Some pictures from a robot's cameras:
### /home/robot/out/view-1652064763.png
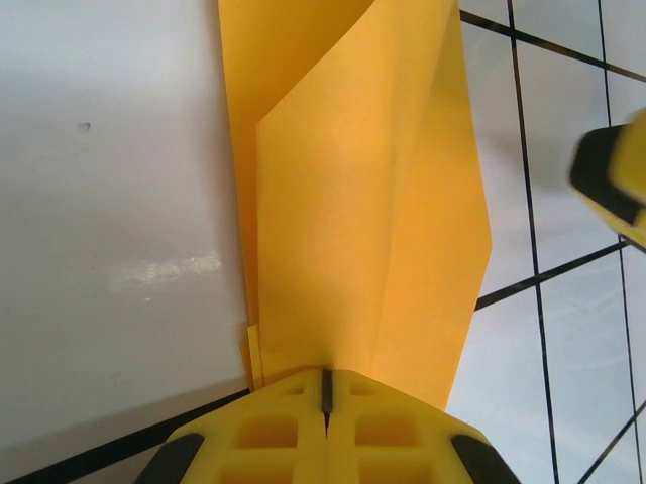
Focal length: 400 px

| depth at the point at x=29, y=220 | 6.4 cm |
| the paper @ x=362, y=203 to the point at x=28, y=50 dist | 6.4 cm |
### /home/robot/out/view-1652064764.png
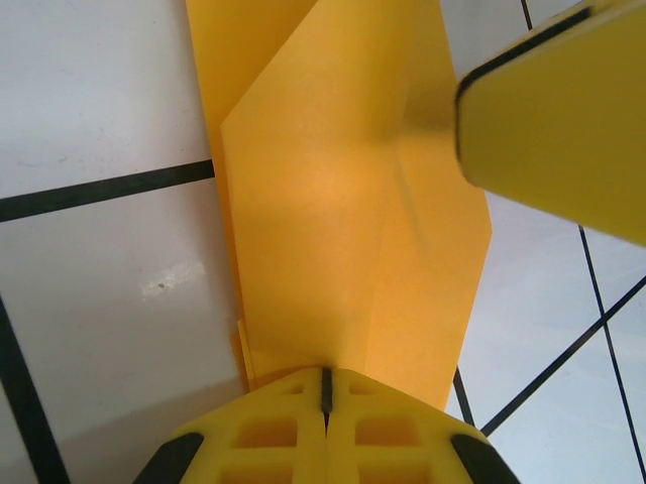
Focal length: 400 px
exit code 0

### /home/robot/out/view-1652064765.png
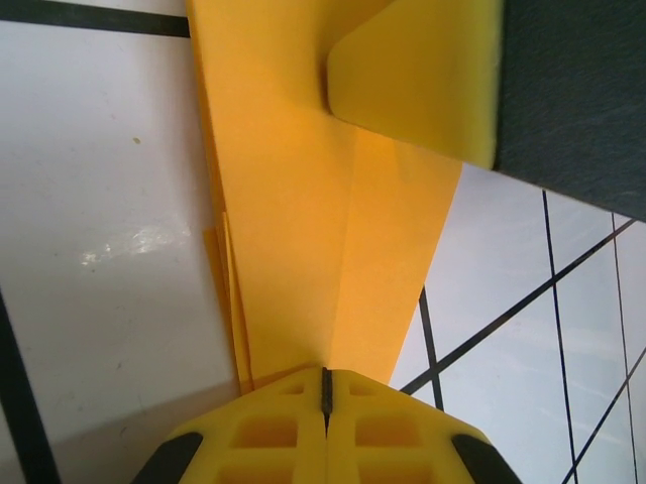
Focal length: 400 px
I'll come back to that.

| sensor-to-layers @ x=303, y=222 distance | 9.0 cm |
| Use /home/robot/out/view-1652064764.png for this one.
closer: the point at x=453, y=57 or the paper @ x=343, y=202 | the paper @ x=343, y=202 |
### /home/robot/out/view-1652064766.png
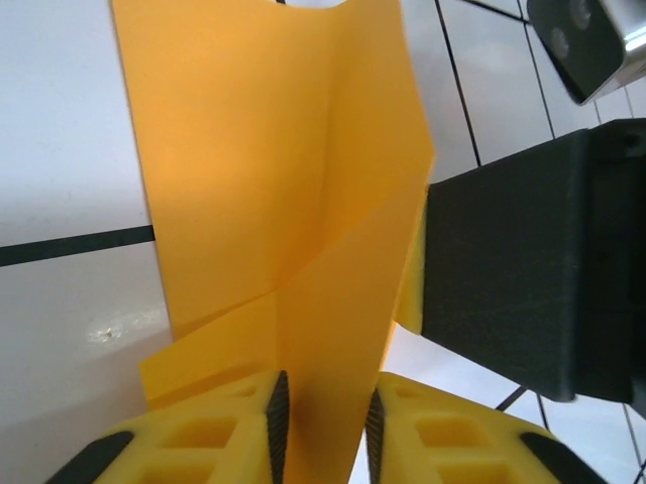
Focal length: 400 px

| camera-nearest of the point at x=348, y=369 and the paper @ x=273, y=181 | the point at x=348, y=369 |
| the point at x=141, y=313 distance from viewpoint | 9.4 cm |
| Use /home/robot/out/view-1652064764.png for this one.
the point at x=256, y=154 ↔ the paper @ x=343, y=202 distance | 2.1 cm |
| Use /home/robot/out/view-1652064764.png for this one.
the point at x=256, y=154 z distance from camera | 8.0 cm |
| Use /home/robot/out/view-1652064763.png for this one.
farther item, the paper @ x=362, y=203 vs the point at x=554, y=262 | the point at x=554, y=262 |
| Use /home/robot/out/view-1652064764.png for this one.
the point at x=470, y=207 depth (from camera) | 13.3 cm |
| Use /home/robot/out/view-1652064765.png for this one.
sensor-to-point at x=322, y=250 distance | 9.4 cm |
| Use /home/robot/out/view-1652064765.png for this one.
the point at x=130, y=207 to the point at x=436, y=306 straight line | 9.6 cm |
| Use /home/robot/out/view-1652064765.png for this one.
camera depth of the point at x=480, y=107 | 6.4 cm |
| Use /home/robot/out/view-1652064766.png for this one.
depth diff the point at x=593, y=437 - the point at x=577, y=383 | 13.2 cm |
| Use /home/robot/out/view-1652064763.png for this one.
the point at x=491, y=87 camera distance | 14.7 cm |
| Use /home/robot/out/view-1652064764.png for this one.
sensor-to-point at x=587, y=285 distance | 17.4 cm |
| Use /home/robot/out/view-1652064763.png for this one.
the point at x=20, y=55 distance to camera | 6.4 cm |
